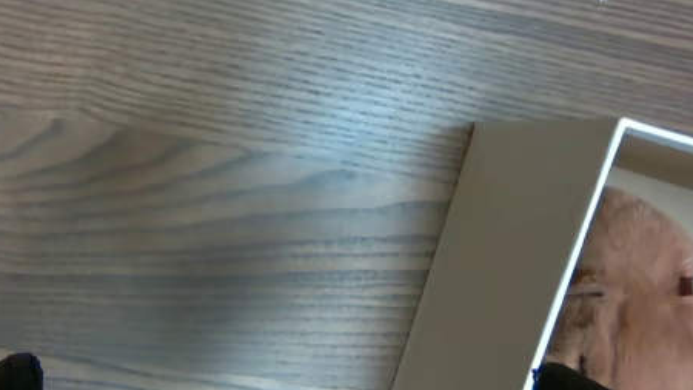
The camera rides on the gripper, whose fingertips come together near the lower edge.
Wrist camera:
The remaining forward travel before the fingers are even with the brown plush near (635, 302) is 0.069 m.
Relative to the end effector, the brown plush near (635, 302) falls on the right.
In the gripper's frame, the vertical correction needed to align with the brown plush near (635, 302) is 0.034 m down.
